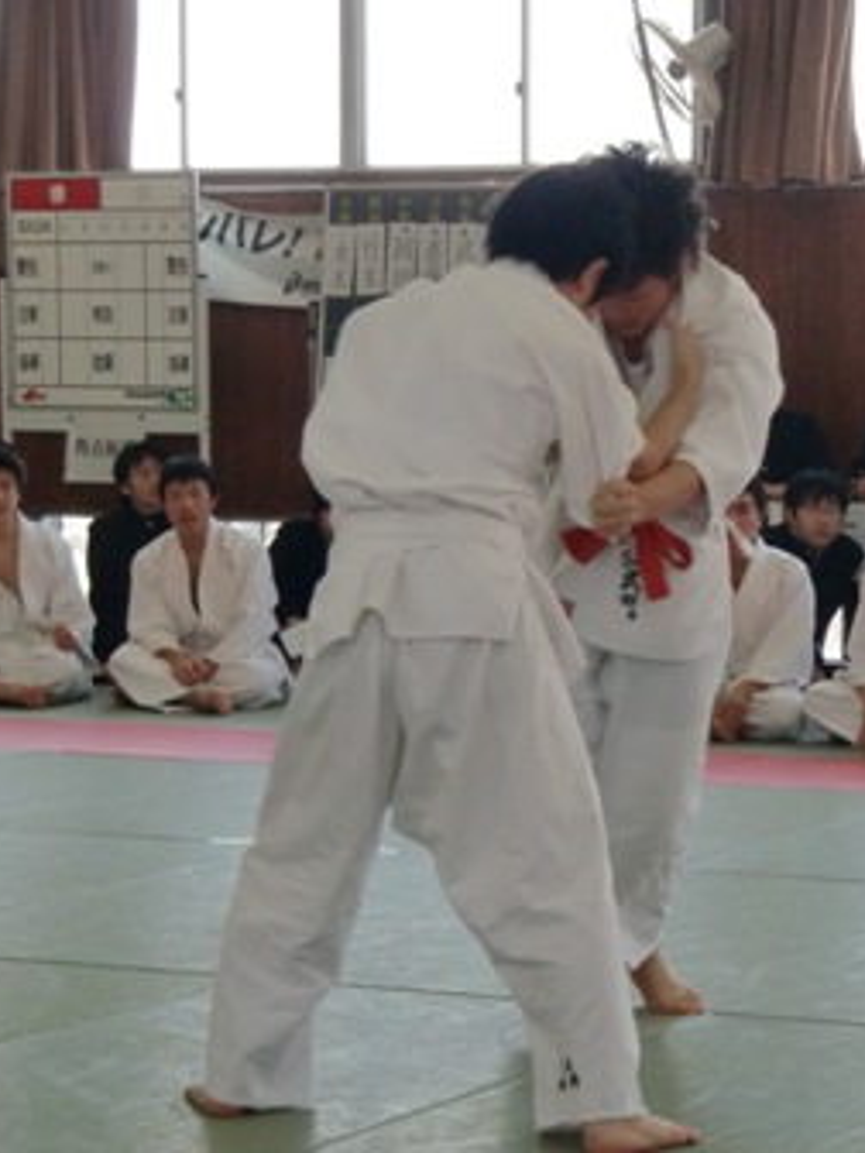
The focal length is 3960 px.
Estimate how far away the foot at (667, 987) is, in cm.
677.0
